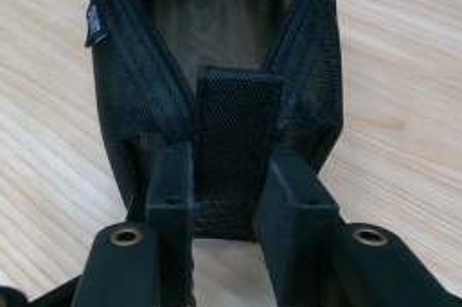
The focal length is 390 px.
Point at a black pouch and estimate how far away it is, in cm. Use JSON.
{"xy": [216, 54], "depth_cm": 21.8}
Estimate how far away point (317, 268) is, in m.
0.077
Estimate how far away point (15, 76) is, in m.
0.212
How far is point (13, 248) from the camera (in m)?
0.147
